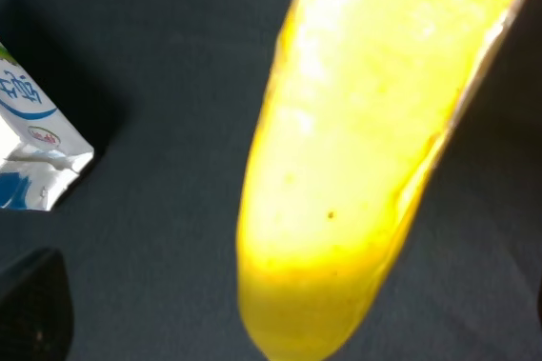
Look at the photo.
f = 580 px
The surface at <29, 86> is 3.9 centimeters above the tabletop.
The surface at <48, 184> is 3.4 centimeters above the tabletop.
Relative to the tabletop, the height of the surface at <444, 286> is 0.0 centimeters.
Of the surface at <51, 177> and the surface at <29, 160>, the surface at <29, 160> is higher.
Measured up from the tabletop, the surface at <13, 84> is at 5.1 centimeters.
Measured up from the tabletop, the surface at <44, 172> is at 4.6 centimeters.
